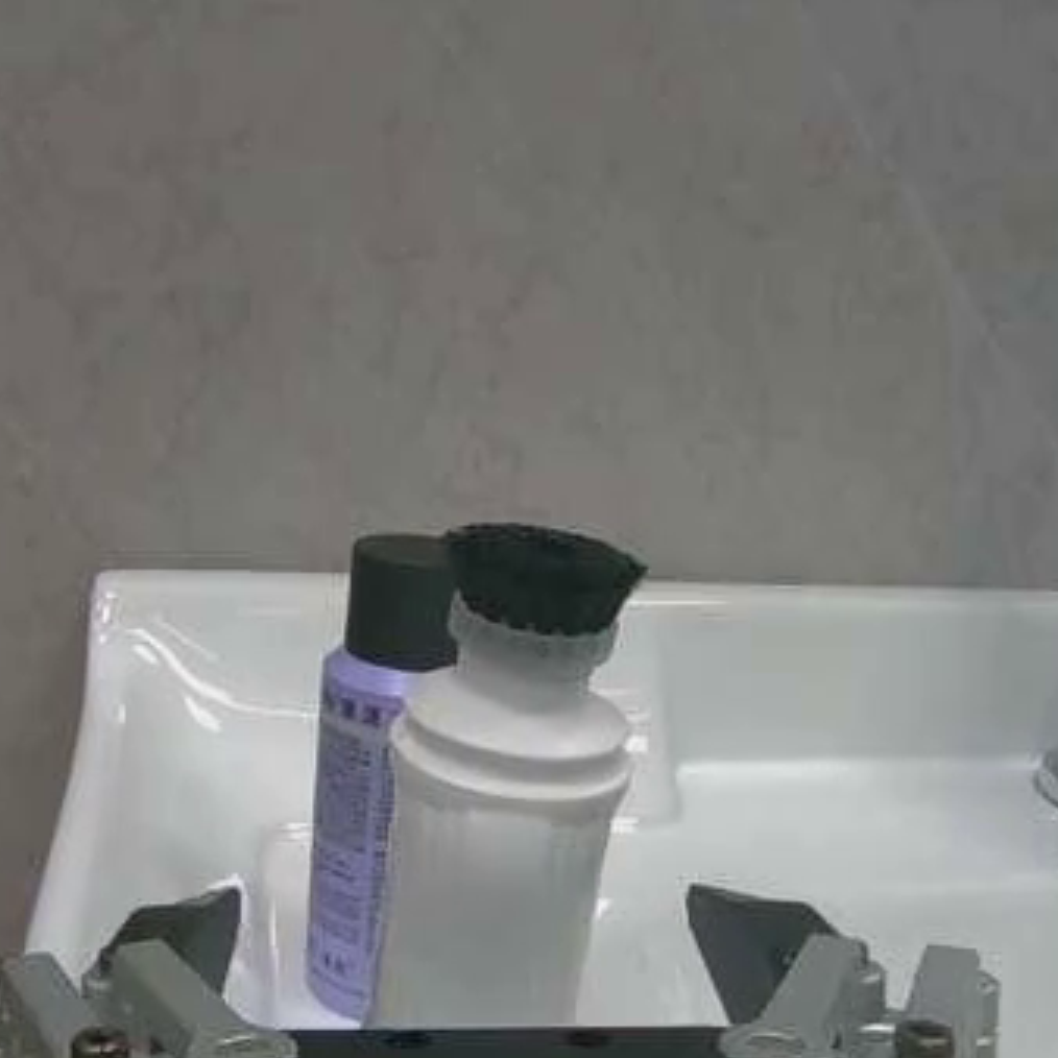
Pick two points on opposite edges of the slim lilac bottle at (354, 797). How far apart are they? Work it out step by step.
Physical span ≈ 11.7 cm
Opposite edges: (308, 985), (419, 535)
Span in the image = √((419 - 308)² + (985 - 535)²) = 463 px
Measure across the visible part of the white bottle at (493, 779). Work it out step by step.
Physical span ≈ 3.6 cm
Opposite edges: (392, 770), (625, 793)
Span in the image = √((625 - 392)² + (793 - 770)²) = 234 px
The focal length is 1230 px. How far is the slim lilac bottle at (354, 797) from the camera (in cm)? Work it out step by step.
Distance = focal length · physical span / span in the image = 1230 · 11.7 / 463 = 31.1 cm
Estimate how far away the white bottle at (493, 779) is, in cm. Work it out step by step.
Distance = focal length · physical span / span in the image = 1230 · 3.6 / 234 = 18.9 cm
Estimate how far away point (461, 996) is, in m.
0.197
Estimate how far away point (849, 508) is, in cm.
48.1
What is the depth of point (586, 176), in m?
0.425
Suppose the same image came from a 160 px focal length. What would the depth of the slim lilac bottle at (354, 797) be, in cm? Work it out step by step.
Distance = focal length · physical span / span in the image = 160 · 11.7 / 463 = 4.0 cm
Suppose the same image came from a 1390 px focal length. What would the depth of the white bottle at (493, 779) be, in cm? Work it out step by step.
Distance = focal length · physical span / span in the image = 1390 · 3.6 / 234 = 21.4 cm
